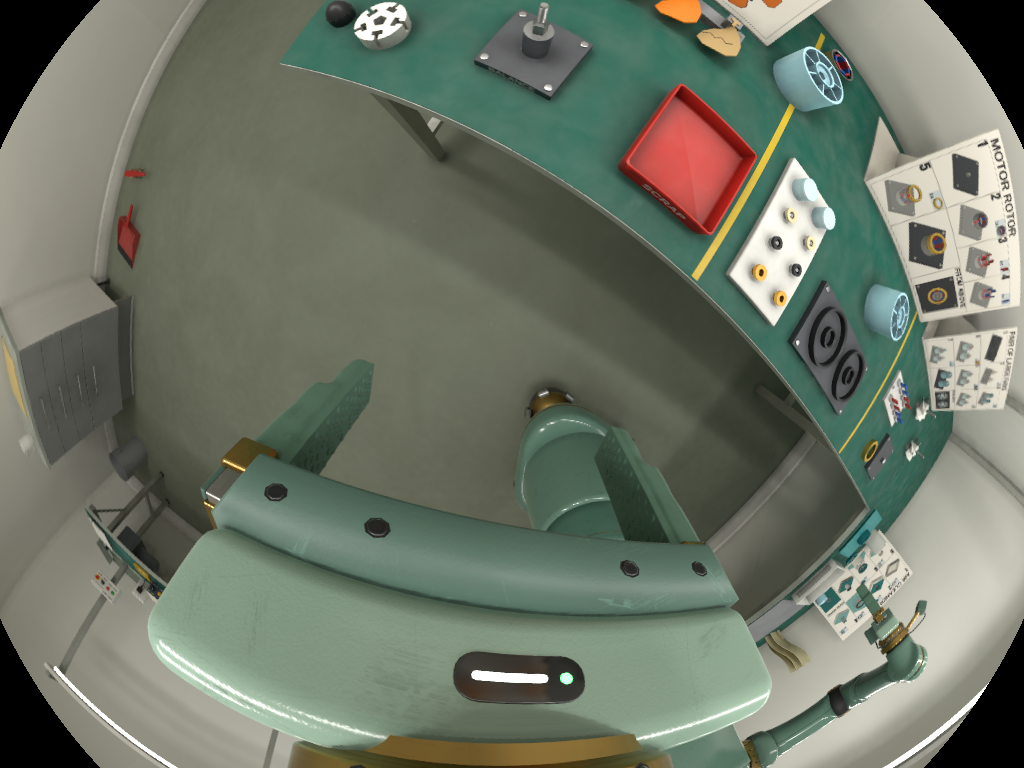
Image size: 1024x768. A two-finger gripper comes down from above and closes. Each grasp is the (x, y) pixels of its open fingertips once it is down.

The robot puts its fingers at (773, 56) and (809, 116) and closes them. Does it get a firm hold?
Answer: No

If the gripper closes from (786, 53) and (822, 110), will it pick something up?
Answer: Yes

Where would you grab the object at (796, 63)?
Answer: [[788, 51], [822, 110]]

